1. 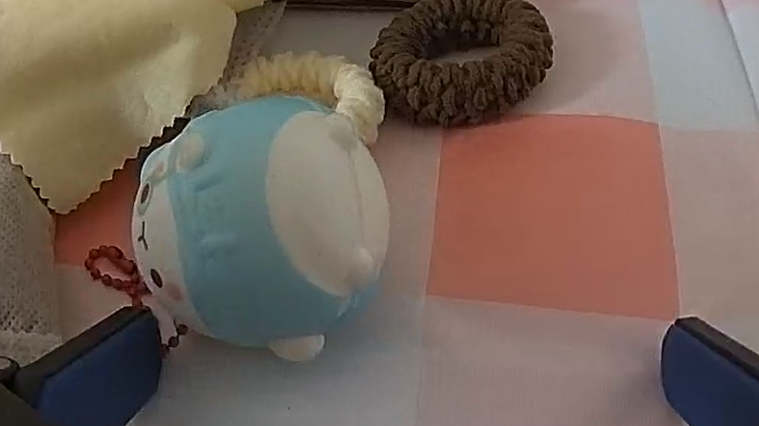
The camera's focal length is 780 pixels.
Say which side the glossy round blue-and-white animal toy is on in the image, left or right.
left

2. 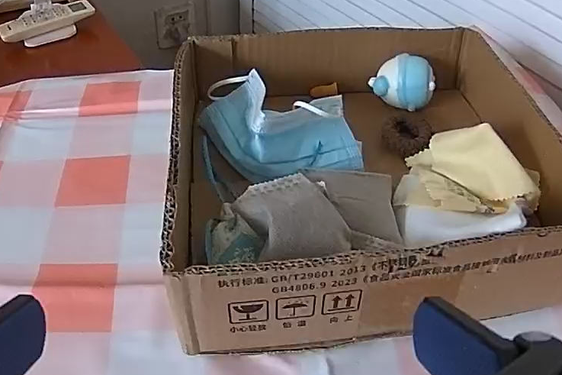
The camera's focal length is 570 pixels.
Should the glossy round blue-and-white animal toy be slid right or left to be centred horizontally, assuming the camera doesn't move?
left

